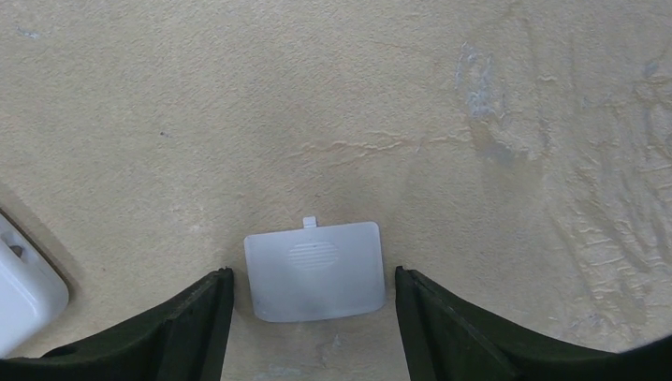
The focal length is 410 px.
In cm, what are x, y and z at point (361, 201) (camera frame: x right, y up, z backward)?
(0.9, -0.4, -14.8)

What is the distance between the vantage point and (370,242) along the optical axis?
0.144 metres

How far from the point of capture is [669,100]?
0.470ft

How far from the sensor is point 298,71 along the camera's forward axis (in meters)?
0.138

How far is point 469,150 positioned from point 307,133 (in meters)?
0.057

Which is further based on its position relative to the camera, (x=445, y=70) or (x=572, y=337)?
(x=572, y=337)

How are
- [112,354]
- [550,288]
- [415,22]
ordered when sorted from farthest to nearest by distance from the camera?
[550,288] → [415,22] → [112,354]

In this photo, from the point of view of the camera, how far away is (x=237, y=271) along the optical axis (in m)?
0.152

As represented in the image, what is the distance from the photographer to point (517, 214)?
0.494 ft

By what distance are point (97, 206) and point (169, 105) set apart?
4.7cm

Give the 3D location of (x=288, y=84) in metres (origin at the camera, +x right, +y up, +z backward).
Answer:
(-0.016, 0.036, -0.138)

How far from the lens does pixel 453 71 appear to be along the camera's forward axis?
0.457ft

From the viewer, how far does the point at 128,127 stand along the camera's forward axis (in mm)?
140

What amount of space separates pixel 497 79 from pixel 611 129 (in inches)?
1.77

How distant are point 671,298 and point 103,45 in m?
0.228

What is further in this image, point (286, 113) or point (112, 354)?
point (286, 113)

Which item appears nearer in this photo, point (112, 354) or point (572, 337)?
point (112, 354)

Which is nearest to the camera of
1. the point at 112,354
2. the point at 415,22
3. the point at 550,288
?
the point at 112,354

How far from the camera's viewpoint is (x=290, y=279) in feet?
0.471

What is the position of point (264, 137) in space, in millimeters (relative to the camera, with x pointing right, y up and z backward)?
(-25, 19, -142)

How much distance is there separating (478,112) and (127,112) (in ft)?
0.400

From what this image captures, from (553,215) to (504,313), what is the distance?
0.137 feet

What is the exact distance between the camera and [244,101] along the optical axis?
139mm
